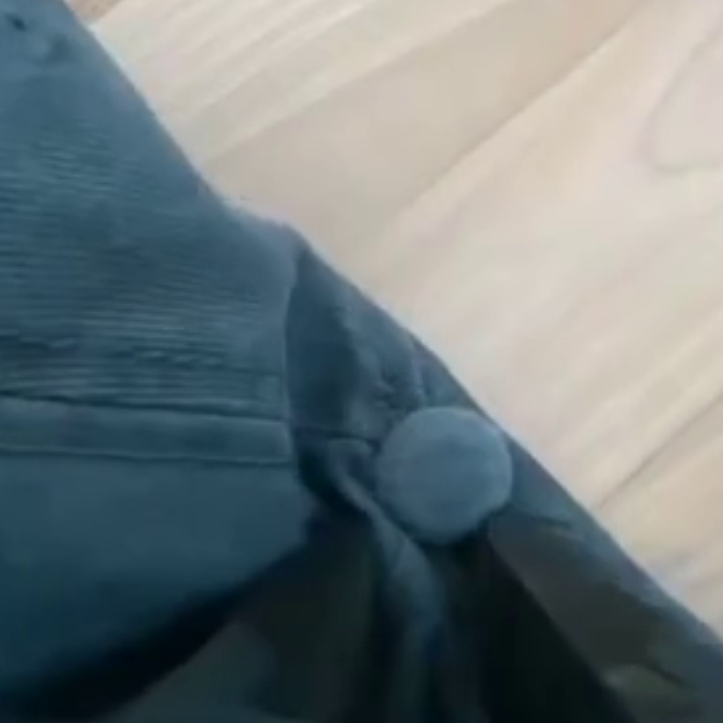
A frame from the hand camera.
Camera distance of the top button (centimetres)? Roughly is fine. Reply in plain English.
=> The image puts the top button at a depth of 9 centimeters.
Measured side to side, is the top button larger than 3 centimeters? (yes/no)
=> No
